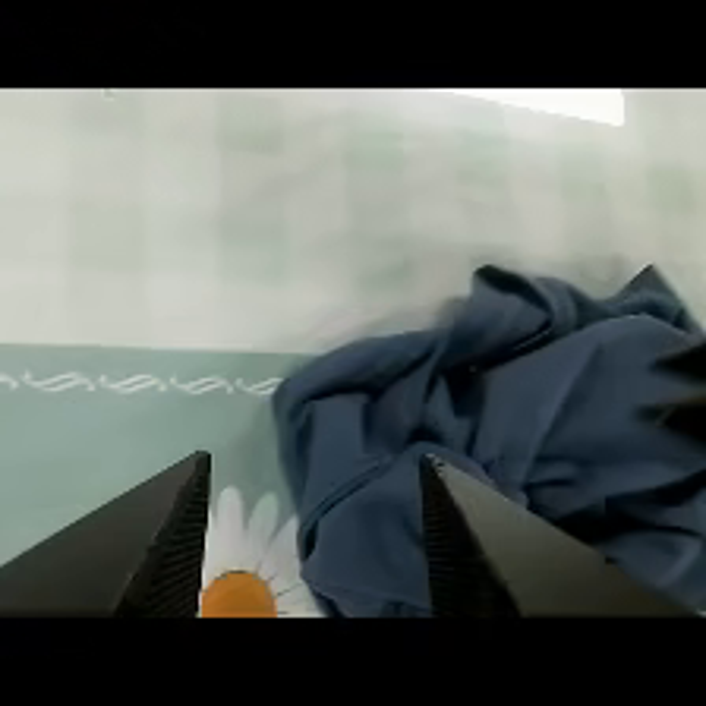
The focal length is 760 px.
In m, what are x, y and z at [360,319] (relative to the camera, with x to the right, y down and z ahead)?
(0.018, -0.026, 0.430)

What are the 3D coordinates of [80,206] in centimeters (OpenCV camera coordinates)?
(-12.7, -8.1, 38.8)

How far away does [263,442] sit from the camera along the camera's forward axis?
39.5cm

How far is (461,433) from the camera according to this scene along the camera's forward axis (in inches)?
15.41

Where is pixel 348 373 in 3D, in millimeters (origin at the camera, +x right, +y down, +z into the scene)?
(10, 4, 384)

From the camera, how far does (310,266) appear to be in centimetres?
42.7

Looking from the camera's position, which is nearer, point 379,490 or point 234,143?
point 379,490

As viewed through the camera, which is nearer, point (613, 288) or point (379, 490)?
point (379, 490)

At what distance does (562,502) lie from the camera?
413 mm

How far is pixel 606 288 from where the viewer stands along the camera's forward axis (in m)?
0.499

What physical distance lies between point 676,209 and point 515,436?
0.845 feet

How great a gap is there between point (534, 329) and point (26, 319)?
26.4 centimetres

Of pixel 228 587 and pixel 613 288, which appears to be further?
pixel 613 288

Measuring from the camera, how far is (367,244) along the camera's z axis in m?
0.443

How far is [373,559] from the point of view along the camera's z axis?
33.4 centimetres

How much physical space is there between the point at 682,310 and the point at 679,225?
8.7cm

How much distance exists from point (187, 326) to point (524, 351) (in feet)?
0.604

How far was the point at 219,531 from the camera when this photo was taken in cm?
37.6

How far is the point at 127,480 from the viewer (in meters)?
0.366

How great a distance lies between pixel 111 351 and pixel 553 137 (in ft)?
1.077

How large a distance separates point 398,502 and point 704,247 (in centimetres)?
34.6
